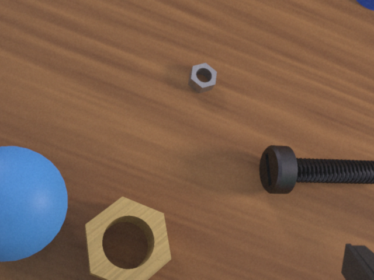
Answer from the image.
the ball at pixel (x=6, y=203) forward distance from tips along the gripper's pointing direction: 35 mm
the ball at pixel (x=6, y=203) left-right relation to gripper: Left
